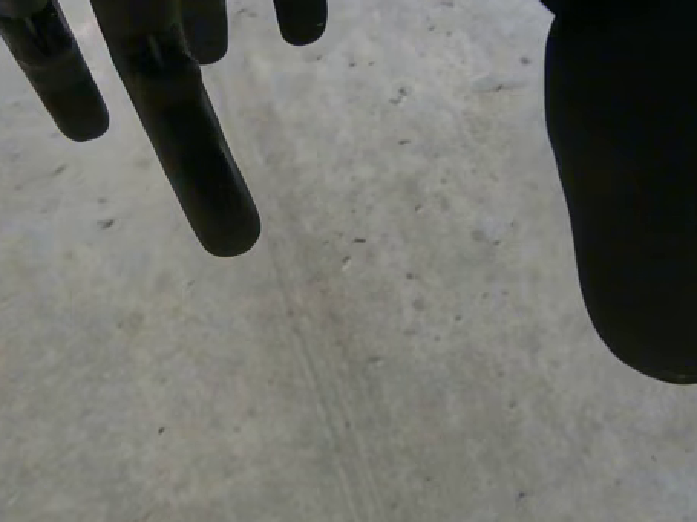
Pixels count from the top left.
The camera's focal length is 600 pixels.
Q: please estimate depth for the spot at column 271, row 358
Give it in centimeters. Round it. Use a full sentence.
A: The range from the camera to the spot at column 271, row 358 is 49 centimeters.
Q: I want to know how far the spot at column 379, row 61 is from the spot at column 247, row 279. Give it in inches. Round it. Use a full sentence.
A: Taking depth into account, the spot at column 379, row 61 and the spot at column 247, row 279 are 11 inches apart.
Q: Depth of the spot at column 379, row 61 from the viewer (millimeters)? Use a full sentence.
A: The spot at column 379, row 61 lies at roughly 642 millimeters from the camera.
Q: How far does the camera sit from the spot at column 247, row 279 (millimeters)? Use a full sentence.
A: The range from the camera to the spot at column 247, row 279 is 503 millimeters.
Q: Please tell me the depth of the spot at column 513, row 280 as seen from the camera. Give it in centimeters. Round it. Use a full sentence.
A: The spot at column 513, row 280 appears at a camera distance of 60 centimeters.
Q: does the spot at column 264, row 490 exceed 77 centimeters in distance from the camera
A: nope
